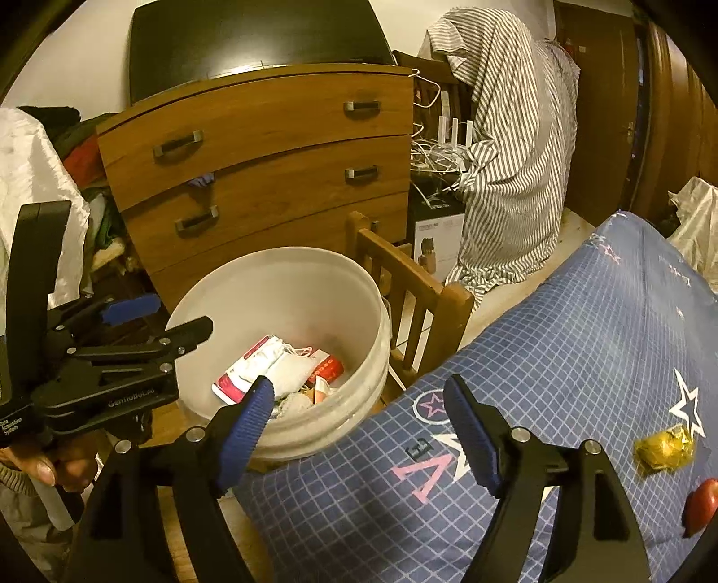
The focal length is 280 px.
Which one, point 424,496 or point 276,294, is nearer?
point 424,496

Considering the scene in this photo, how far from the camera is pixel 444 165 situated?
901mm

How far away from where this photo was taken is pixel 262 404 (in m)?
0.10

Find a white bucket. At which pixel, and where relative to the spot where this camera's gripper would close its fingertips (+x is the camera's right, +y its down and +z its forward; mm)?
(279, 258), offset (-107, -100, 227)

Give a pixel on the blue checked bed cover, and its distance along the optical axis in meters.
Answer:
(560, 358), 0.244 meters

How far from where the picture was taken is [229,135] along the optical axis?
445mm

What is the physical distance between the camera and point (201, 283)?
0.30 metres

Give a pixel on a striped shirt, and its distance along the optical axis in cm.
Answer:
[507, 156], 88.8 cm

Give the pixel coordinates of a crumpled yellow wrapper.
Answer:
(663,448)

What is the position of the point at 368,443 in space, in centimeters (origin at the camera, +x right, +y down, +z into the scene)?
(0.8, 10.9, 19.9)

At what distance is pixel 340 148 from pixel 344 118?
0.260 ft

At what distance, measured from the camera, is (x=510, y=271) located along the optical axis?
1136 millimetres

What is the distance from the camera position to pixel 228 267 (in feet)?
1.07

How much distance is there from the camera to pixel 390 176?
73.6 centimetres

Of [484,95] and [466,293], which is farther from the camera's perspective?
[484,95]

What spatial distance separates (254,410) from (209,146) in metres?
0.57

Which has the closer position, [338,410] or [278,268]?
[338,410]

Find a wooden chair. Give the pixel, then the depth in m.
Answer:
(417, 287), 0.334 m

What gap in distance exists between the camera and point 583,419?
19.1 centimetres

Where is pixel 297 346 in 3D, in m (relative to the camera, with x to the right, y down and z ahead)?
(-0.100, 0.067, 0.442)

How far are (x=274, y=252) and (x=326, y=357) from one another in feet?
0.57

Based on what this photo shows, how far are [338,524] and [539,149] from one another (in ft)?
4.73
